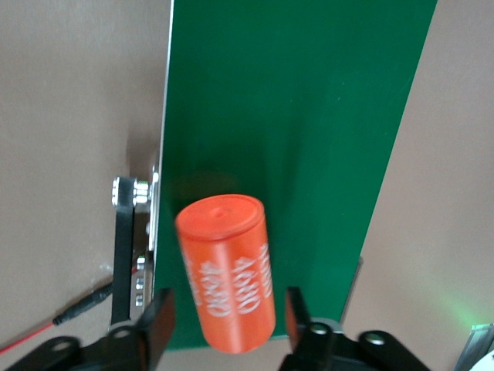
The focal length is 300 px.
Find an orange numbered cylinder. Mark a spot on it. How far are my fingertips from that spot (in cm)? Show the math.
Where the fingertips would meet: at (230, 302), depth ≈ 16.4 cm
Orange numbered cylinder: at (228, 270), depth ≈ 14.5 cm
Ahead = object depth - fingertip depth = 14.5 - 16.4 = -1.9 cm
Right of the fingertips ≈ 0.0 cm
Down from the fingertips ≈ -2.3 cm
Total distance = √(ahead² + right² + down²) = √((-1.9)² + 0.0² + (-2.3)²) = 3.0 cm
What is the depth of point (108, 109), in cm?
20.6
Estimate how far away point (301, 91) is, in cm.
16.7
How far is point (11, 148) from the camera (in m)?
0.20
